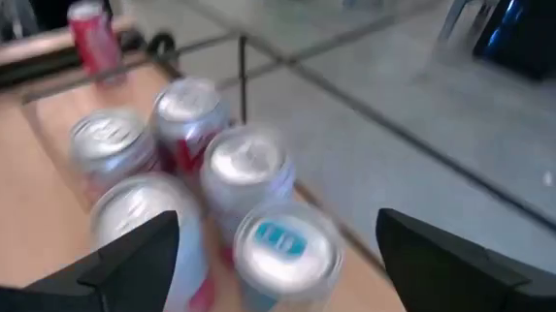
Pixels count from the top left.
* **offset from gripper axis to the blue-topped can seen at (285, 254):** right 1 centimetre, down 3 centimetres
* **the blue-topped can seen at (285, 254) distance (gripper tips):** 4 centimetres
